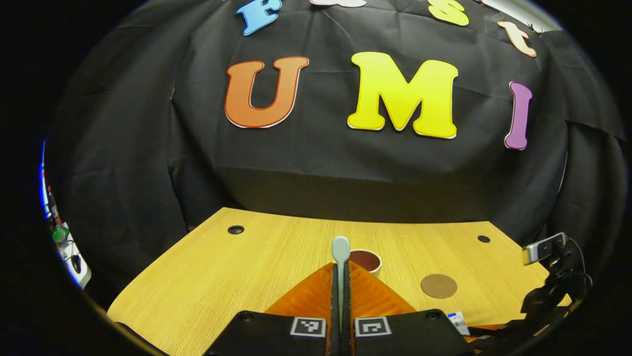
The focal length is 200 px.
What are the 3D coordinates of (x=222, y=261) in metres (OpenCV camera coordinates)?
(-0.232, 0.218, 0.396)

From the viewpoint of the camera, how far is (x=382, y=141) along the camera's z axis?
1.732 ft

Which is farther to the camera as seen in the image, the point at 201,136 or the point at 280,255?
the point at 201,136

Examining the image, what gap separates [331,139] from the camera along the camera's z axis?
551 millimetres

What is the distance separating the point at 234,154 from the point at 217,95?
0.25 meters

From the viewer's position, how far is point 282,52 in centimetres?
52.4

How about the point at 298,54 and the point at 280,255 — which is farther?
the point at 298,54

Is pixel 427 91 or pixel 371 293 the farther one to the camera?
pixel 427 91

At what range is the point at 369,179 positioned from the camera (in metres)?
0.55

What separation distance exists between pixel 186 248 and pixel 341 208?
48.2cm

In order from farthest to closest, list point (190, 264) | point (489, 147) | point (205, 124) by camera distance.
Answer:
point (205, 124) > point (489, 147) > point (190, 264)

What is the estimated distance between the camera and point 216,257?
407 millimetres

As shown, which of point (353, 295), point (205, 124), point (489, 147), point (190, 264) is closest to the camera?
point (353, 295)

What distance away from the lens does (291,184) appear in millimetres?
597

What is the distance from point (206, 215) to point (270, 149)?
16.26 inches

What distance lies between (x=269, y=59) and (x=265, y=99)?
6.75 inches

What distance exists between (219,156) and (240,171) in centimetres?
10.4

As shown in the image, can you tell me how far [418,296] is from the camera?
28.7 centimetres

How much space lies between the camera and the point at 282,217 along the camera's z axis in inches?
24.96

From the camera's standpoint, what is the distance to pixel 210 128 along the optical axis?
0.60 meters

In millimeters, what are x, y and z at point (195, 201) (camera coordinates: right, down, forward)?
(-483, 99, 675)

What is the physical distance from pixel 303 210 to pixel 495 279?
61.4 centimetres

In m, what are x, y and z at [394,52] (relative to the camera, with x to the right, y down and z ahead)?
(0.222, -0.449, 0.459)
